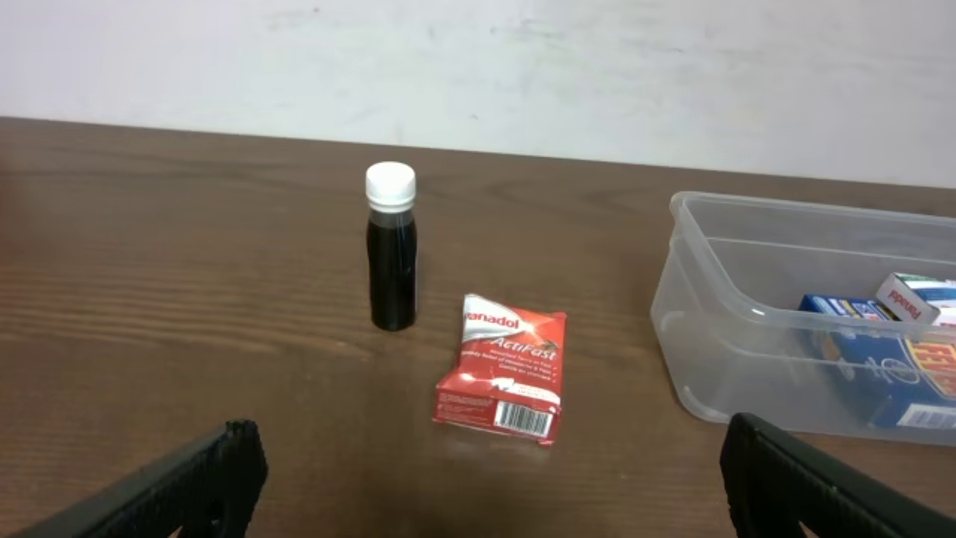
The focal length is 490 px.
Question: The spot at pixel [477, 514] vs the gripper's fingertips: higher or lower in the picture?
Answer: lower

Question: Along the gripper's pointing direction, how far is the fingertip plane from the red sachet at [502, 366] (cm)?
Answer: roughly 15.3 centimeters

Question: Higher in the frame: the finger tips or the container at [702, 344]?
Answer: the container at [702, 344]

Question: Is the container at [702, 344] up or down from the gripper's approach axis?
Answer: down

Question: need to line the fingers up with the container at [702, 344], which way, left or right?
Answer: right

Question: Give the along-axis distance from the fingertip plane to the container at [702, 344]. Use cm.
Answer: roughly 16.5 centimeters

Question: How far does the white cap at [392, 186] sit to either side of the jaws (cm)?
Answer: left: 5.2 centimeters

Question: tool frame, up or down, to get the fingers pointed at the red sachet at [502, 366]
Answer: down

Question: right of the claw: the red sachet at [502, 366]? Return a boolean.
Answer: true

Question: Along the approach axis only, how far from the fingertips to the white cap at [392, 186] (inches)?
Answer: roughly 8.1 inches

